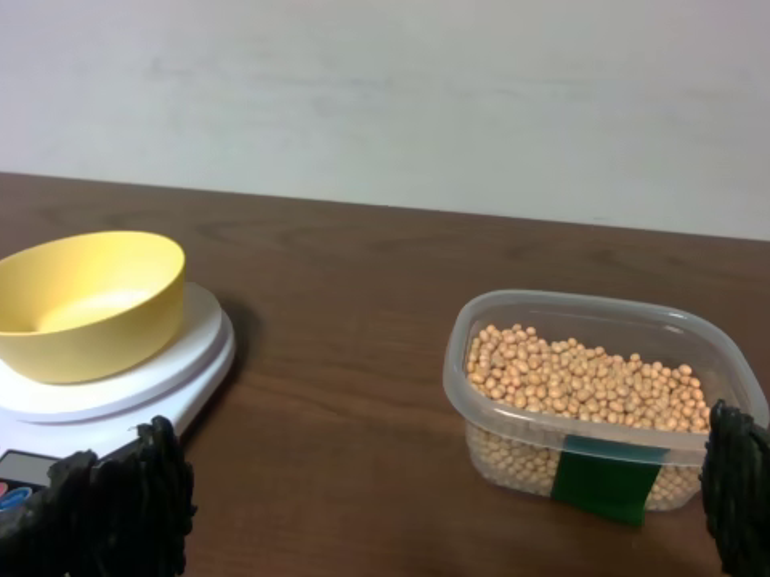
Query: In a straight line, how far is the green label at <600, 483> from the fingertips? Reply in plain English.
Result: The Euclidean distance from the gripper fingertips to the green label at <600, 483> is 19.4 cm.
